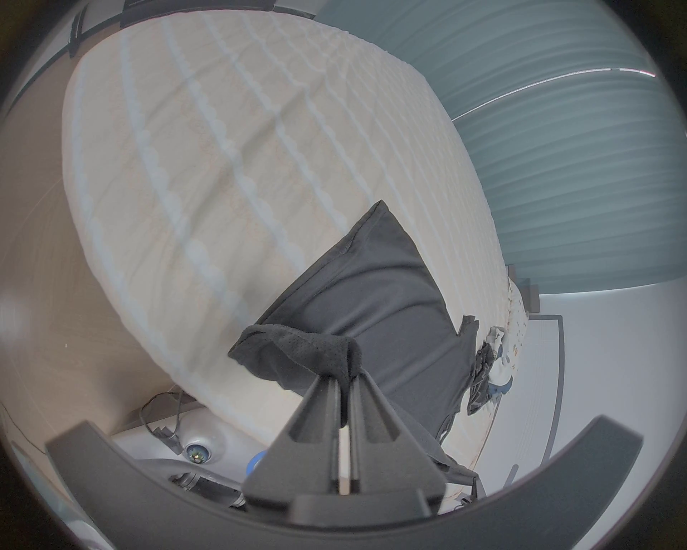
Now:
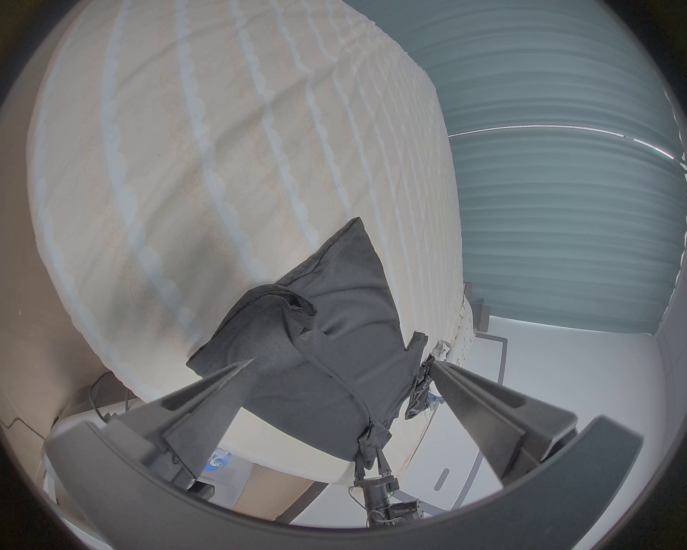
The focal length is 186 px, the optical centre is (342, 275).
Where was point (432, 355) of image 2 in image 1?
[486, 342]
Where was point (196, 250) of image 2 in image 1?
[237, 239]
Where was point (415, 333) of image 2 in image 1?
[465, 317]
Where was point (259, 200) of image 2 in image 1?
[287, 193]
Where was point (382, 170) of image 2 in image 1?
[393, 157]
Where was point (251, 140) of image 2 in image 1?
[270, 146]
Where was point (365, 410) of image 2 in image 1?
[423, 404]
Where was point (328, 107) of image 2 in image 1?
[329, 111]
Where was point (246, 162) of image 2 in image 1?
[270, 164]
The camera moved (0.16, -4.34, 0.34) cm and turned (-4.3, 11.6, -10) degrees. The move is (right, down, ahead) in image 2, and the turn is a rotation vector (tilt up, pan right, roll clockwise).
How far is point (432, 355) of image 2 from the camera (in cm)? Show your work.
Match in image 1: (486, 342)
Lens distortion: too large to triangulate
Depth ≈ 72.7 cm
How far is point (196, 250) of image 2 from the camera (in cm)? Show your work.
Match in image 1: (237, 239)
Lens distortion: too large to triangulate
Depth ≈ 12.9 cm
